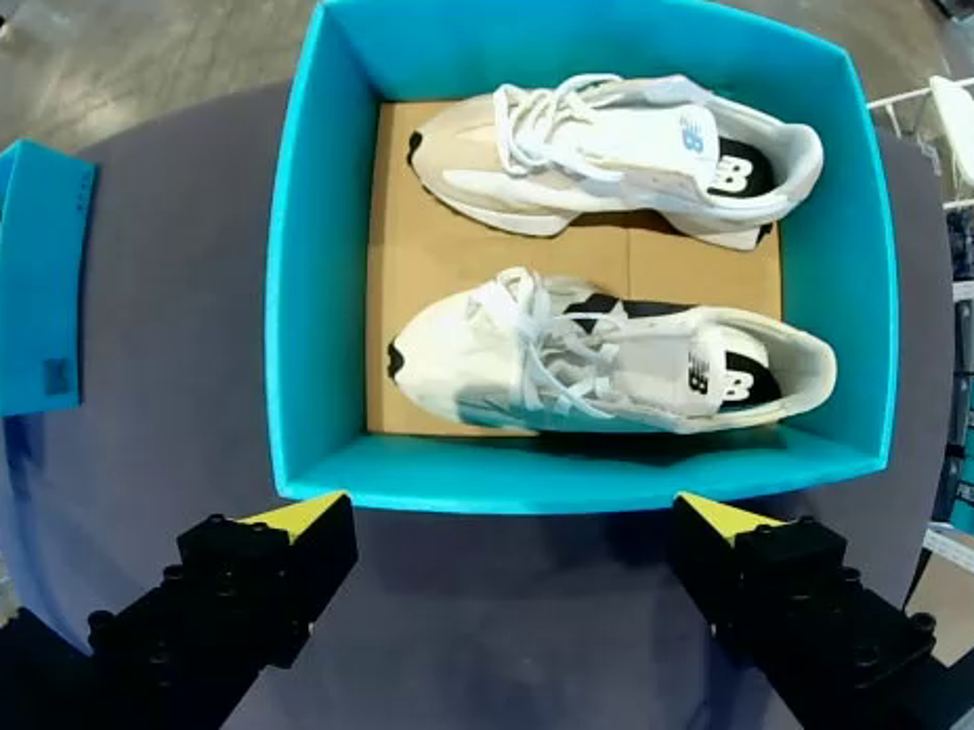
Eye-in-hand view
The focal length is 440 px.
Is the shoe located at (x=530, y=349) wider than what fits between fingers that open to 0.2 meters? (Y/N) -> N.
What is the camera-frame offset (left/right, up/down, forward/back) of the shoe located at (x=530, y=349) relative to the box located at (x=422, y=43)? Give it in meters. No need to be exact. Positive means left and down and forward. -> (-0.07, 0.21, 0.00)
